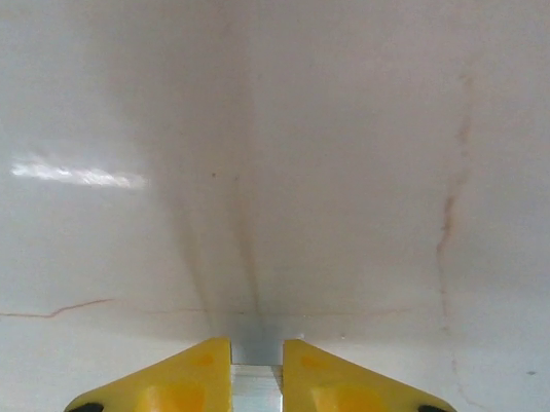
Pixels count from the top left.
Query: So how far away from us is the small silvery strip located at (256, 394) in this picture?
Result: Roughly 10.1 cm.
Query: So how far away from us is the table located at (134, 124) in this picture?
Result: Roughly 7.4 cm.
Query: So how far away from us is pixel (478, 223) in this picture?
Result: Roughly 8.6 cm.
